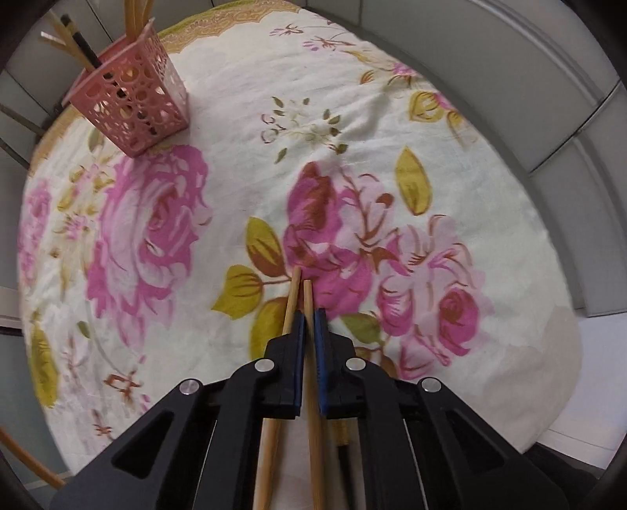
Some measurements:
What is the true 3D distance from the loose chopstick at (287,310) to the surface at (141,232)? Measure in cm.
Approximately 12.5 centimetres
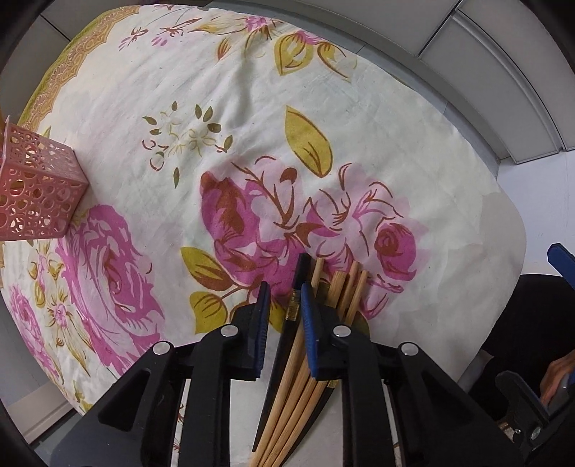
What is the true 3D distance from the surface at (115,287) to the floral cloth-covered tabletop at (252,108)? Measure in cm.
Approximately 17.0 centimetres
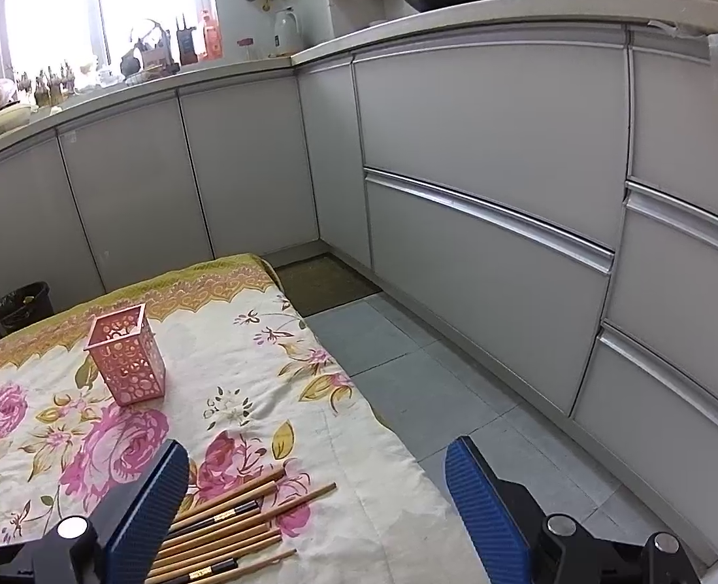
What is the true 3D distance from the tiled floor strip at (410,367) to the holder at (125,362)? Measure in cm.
Approximately 68.0 centimetres
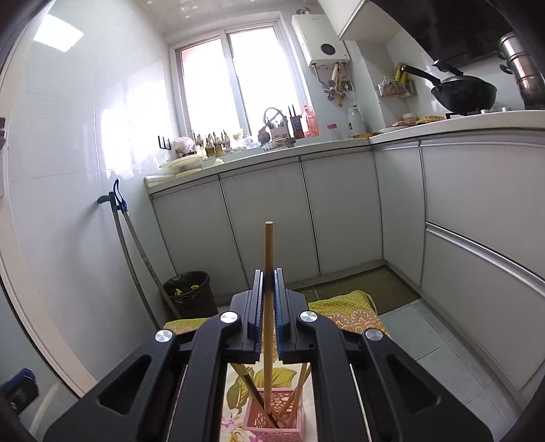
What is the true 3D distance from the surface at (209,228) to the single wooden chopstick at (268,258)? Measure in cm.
Approximately 96.8 centimetres
